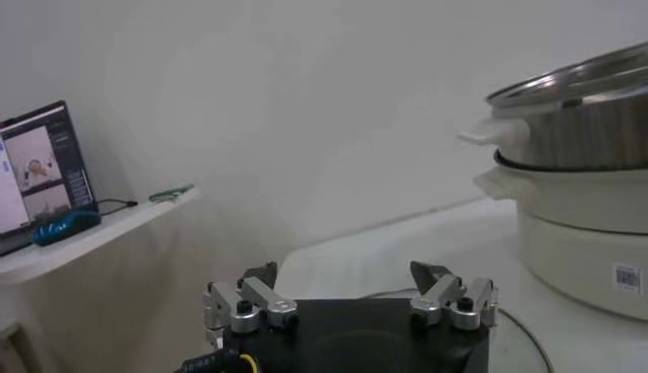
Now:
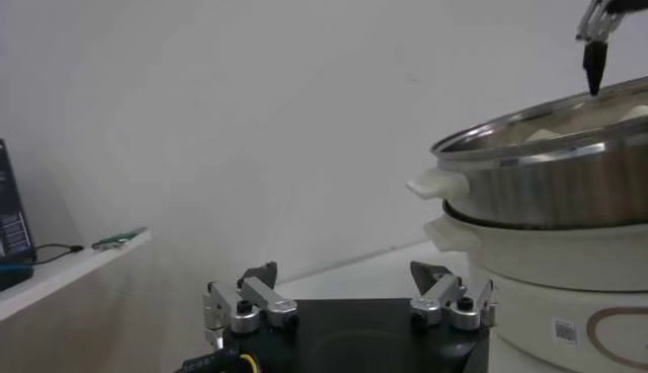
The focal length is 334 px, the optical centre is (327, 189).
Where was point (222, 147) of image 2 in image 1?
[265, 106]
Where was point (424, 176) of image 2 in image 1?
[479, 125]
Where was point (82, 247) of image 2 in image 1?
[136, 203]
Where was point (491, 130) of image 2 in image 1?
[552, 81]
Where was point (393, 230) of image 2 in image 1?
[433, 191]
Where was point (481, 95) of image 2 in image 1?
[534, 50]
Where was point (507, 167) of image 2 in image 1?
[570, 109]
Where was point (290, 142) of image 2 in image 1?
[331, 101]
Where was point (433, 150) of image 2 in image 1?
[488, 100]
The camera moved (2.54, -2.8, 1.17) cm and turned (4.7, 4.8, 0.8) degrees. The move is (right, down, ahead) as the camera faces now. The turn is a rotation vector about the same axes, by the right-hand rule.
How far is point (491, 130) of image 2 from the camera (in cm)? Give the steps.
In image 1: (552, 81)
Lens distortion: small
Without the rotation = (552, 81) rotated by (-4.7, -4.8, -0.8) degrees = (508, 112)
Shift in y = 112 - 130 = -18 px
Pixels from centre = 112 - 189 = -77 px
Depth = (focal length · move down - pixels from centre · move ahead) / shift = (334 · (-2.8) - (-77) · 1.17) / (-18) = (-935.2 - (-90.09)) / (-18) = -845.11 / (-18) = 47.0 cm
